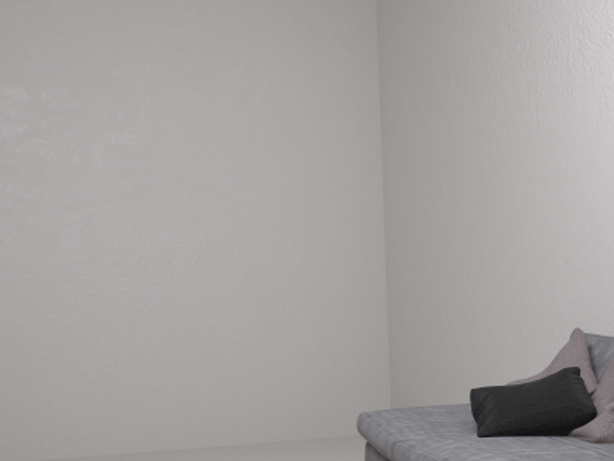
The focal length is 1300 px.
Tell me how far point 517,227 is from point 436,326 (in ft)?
4.33

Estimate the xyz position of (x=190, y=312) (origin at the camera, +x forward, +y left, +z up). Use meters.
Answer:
(8.02, 0.70, -0.50)

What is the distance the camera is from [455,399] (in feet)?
23.5

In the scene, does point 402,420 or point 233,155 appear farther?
point 233,155

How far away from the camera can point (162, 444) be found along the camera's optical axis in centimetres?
795

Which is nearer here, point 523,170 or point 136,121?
point 523,170

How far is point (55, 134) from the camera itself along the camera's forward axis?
7872 mm

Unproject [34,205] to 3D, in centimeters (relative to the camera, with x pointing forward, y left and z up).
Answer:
(783, 160, 15)

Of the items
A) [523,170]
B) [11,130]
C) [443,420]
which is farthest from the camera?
[11,130]

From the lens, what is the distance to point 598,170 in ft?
17.8

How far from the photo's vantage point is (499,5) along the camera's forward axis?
6420 millimetres

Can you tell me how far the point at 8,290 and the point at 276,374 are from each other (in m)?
1.68

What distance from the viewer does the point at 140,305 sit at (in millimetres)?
7956

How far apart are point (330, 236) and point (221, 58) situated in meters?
1.30

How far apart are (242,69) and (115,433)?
2.35 m

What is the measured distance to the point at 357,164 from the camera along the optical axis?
832 centimetres

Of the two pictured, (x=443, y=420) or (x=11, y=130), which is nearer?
(x=443, y=420)

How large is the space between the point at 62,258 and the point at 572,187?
11.2 feet

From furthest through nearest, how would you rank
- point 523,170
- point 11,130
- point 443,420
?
point 11,130 → point 523,170 → point 443,420

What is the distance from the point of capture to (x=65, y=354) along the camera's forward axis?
7835 millimetres

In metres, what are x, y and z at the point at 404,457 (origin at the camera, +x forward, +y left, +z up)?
(4.36, -0.33, -0.76)

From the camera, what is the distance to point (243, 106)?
816 centimetres

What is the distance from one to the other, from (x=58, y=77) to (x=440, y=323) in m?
2.70
